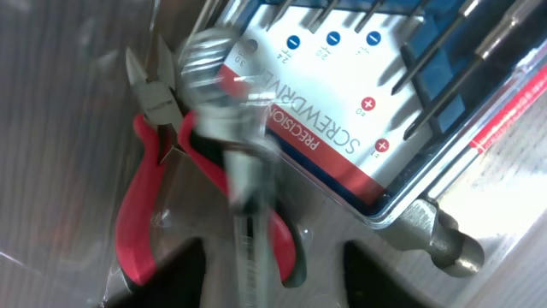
From the end effector fingertips to the pliers it is 6.1 cm.
